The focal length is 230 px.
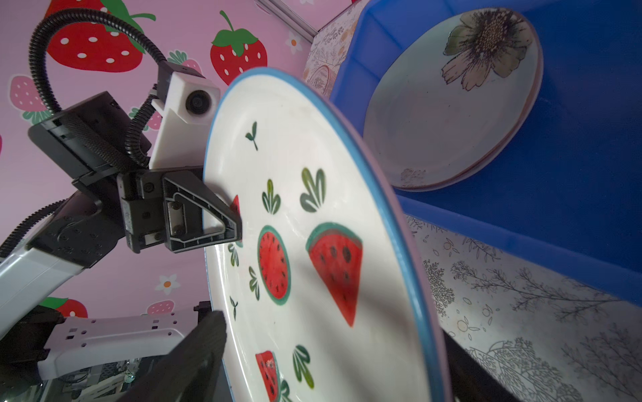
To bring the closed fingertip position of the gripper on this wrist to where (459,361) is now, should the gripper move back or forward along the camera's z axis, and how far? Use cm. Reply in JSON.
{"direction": "back", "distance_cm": 2.9}

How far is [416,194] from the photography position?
28.2cm

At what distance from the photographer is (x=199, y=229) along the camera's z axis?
20.1 centimetres

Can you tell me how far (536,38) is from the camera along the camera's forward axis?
7.59 inches

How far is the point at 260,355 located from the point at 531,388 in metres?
0.208

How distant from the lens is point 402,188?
10.54 inches

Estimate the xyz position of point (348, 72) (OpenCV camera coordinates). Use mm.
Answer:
(46, -167, 326)

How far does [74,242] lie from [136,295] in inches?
20.89

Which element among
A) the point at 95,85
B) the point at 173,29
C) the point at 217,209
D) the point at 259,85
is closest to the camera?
the point at 259,85

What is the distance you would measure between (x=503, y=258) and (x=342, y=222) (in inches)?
8.16

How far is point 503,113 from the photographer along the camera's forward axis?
7.91 inches

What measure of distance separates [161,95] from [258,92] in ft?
0.429

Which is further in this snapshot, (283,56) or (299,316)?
(283,56)

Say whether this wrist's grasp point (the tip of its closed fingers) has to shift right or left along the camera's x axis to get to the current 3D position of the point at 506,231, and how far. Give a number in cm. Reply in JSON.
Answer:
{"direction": "right", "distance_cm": 11.0}

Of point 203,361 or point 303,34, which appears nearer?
point 203,361

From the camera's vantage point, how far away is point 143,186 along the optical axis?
178mm

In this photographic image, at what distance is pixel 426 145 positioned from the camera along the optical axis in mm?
262

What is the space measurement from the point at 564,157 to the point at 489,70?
104 millimetres

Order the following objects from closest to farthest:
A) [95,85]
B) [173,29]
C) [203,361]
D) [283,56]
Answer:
[203,361]
[95,85]
[173,29]
[283,56]

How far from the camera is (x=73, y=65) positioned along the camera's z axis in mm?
503

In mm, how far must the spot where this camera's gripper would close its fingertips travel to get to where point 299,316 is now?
26

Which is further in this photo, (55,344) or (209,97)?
(55,344)

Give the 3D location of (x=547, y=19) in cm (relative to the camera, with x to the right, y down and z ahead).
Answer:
(22.2, -15.9, 21.6)

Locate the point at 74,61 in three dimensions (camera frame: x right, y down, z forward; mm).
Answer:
(-543, -281, 502)

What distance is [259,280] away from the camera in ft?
0.502

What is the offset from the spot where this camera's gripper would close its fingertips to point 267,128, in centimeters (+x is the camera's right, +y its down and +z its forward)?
(-2.5, -8.3, 2.3)

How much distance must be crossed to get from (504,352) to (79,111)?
41.3 cm
